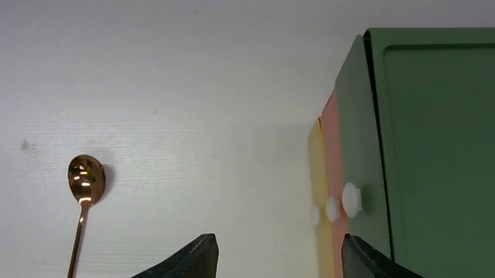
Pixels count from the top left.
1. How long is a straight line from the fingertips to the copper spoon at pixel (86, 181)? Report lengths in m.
0.287
